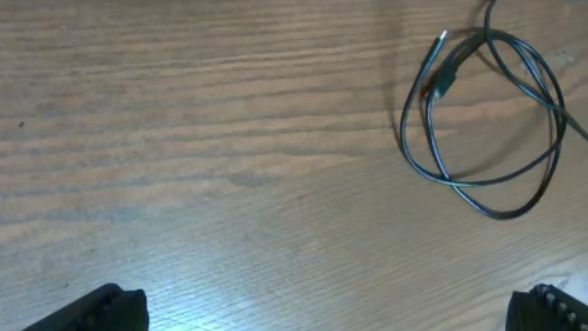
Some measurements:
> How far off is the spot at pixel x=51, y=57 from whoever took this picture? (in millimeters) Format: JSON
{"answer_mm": 278}
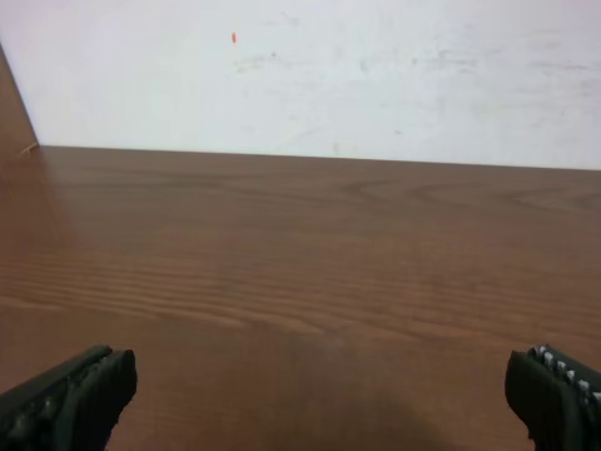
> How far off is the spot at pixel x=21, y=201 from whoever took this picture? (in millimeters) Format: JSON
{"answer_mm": 531}
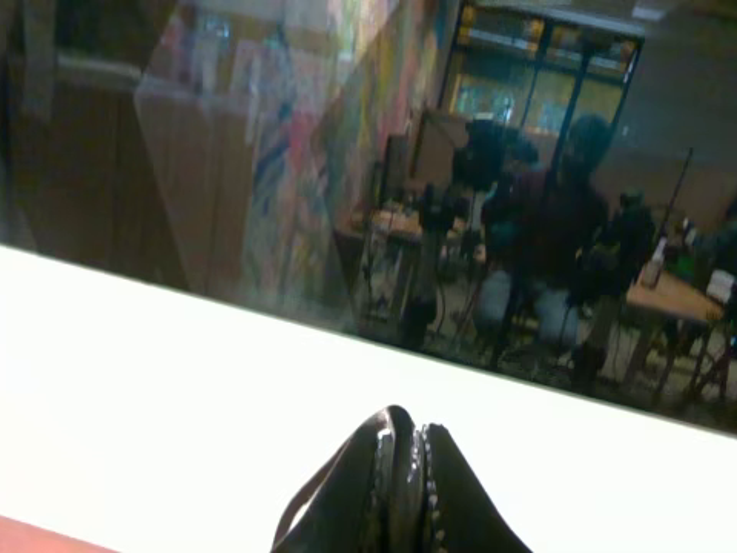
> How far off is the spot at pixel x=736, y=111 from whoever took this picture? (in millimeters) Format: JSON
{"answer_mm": 483}
